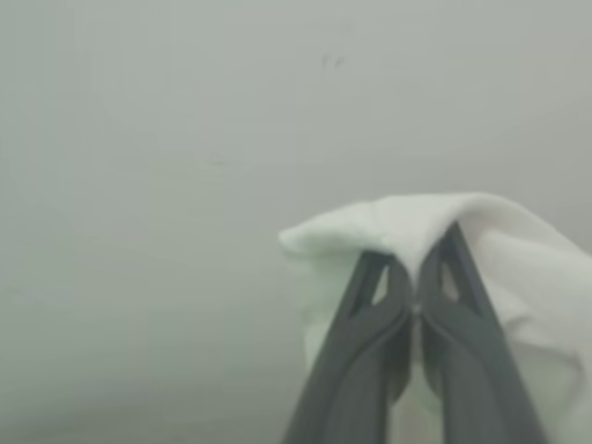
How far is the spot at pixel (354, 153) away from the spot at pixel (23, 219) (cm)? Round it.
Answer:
~32 cm.
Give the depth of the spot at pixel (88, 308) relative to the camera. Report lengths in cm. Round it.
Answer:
~64 cm.
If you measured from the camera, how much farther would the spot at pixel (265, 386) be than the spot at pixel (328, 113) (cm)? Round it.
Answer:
~15 cm.
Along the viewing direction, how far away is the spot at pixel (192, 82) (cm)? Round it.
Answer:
~53 cm.
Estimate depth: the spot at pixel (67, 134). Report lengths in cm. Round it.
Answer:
~56 cm.
